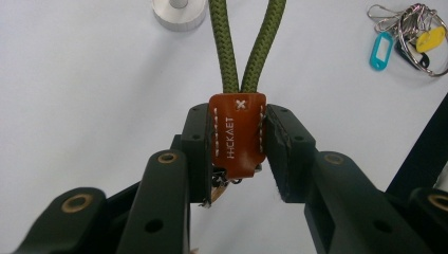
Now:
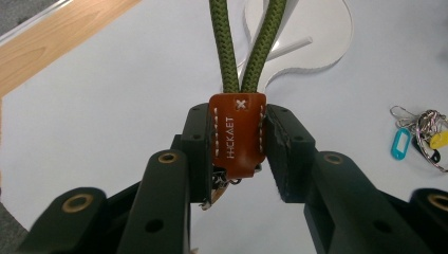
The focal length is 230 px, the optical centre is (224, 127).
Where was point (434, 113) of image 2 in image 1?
[422, 8]
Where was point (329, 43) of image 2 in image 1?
out of view
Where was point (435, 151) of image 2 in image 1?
[423, 55]
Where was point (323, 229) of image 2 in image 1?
on the gripper
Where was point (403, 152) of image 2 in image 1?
[384, 61]
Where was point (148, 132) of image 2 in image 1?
[69, 71]
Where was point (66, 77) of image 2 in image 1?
out of view
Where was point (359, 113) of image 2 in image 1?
[329, 21]
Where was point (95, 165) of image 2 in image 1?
[9, 117]
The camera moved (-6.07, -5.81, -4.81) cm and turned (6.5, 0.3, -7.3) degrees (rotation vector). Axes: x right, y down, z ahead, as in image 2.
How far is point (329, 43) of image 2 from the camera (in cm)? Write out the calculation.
In image 1: out of view, so can't triangulate
Depth by eye ≈ 33.6 cm
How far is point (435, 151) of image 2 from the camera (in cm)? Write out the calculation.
In image 1: (423, 55)
Lens distortion: small
With the camera's turn undone = (423, 55) rotated by (-6.5, -0.3, 7.3) degrees = (422, 108)
Disparity in y = 108 − 151 = -43 px
Pixels from centre = 108 − 127 = -19 px
Depth = (focal length × move down − pixels from centre × move ahead) / disparity = (230 × (-5.81) − (-19) × (-4.81)) / (-43) = (-1336.3 − 91.39) / (-43) = -1427.69 / (-43) = 33.2 cm
